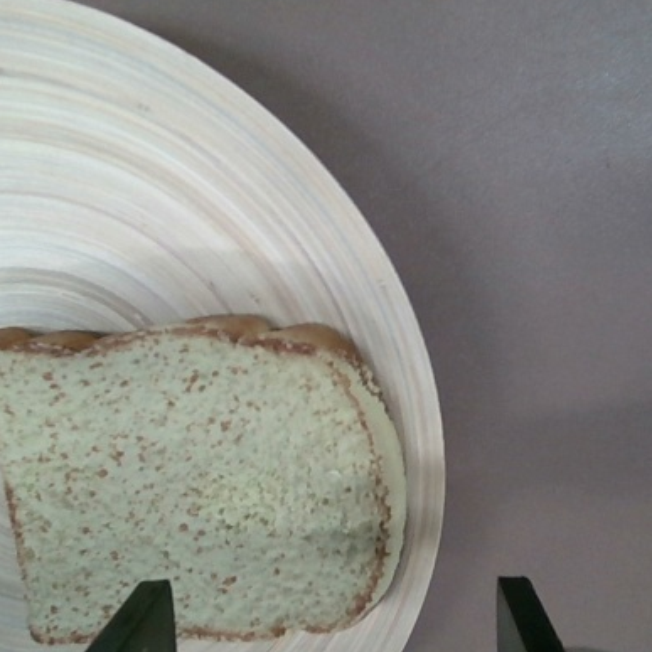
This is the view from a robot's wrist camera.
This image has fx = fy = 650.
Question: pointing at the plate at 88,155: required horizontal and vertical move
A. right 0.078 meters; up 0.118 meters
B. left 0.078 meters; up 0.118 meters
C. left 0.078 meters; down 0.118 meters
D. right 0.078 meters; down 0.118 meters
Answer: B

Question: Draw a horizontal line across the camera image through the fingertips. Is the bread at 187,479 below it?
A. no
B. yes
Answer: A

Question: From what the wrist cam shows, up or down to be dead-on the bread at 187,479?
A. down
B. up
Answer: B

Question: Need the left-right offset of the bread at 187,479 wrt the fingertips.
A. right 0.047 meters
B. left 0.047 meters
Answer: B

